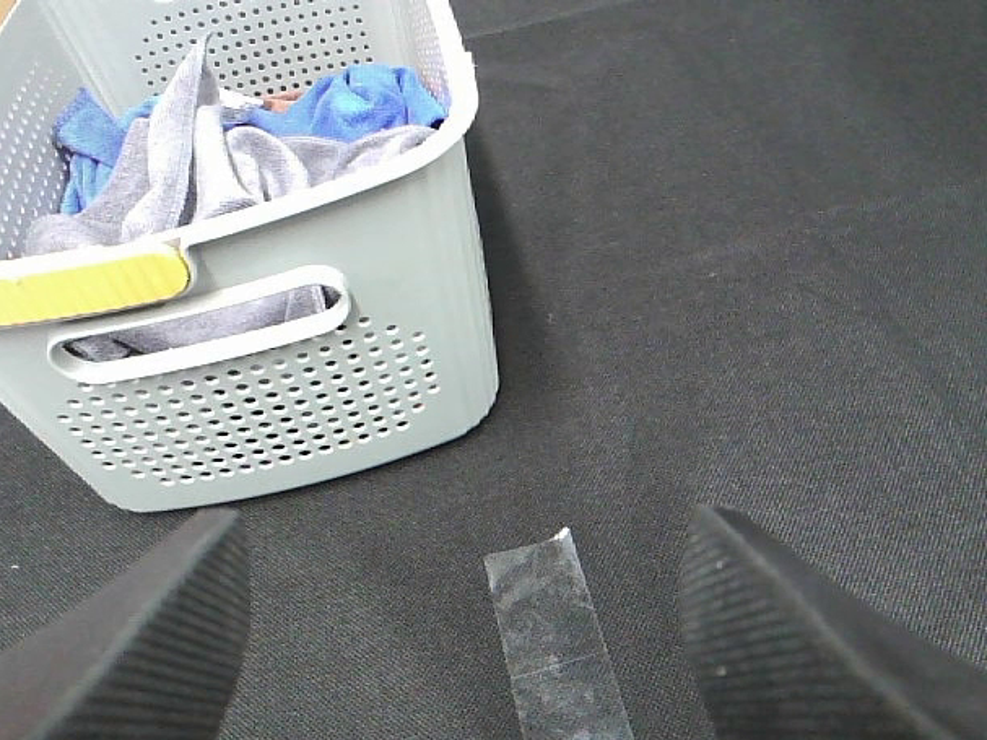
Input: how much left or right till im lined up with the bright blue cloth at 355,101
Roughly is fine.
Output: Left: 6 cm
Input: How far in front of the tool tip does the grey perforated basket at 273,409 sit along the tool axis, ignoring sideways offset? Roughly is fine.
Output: Roughly 24 cm
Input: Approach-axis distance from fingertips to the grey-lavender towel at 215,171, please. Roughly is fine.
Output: Roughly 33 cm
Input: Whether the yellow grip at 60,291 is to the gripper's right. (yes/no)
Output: No
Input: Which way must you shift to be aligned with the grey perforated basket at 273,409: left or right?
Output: Left
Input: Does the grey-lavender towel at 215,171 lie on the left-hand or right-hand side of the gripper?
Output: Left
